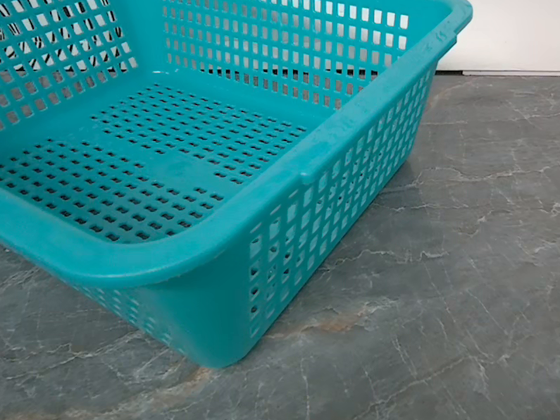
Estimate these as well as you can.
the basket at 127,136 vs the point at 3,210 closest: the point at 3,210
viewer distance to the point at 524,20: 43.5 centimeters
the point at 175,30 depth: 46.2 centimeters
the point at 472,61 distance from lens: 47.2 centimeters
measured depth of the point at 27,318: 29.6 centimeters
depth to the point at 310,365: 23.7 centimeters
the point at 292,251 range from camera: 22.2 centimeters
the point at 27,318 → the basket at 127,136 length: 16.1 centimeters
